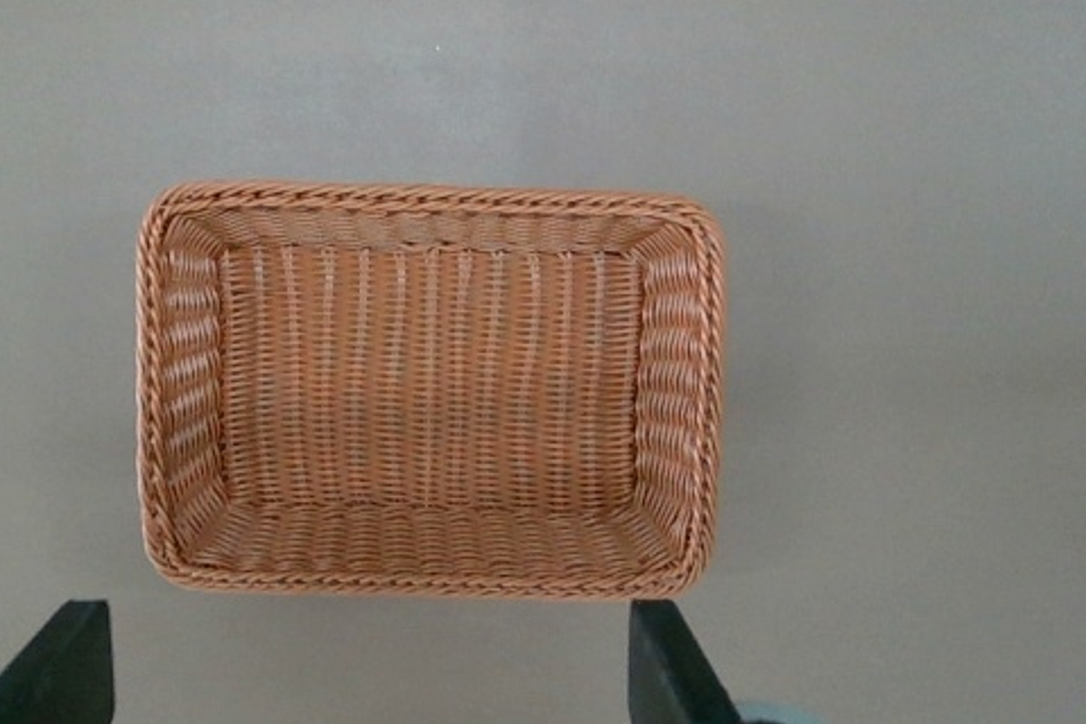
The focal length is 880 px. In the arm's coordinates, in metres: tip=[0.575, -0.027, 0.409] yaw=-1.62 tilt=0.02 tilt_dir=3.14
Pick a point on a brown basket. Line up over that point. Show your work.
Brown basket: pixel (412, 390)
Where the gripper would land: (412, 320)
Offset right in the image ~ -0.001 m
Offset up in the image ~ -0.046 m
Image right, in the arm's axes = (cos(yaw), sin(yaw)) = (cos(-1.62), sin(-1.62)) = (-0.049, -0.999)
Image up, in the arm's axes = (-sin(yaw), cos(yaw)) = (0.999, -0.049)
Move = offset right * image right + offset up * image up = -0.001 * (-0.049, -0.999) + (-0.046) * (0.999, -0.049) = (-0.046, 0.003) m
Target = tip + move = (0.575, -0.027) + (-0.046, 0.003) = (0.529, -0.024) m
Length of the move = sqrt((-0.046)**2 + 0.003**2) = 0.046 m
Lined up before moving (within 0.02 m)? 0.046 >= 0.02, so no
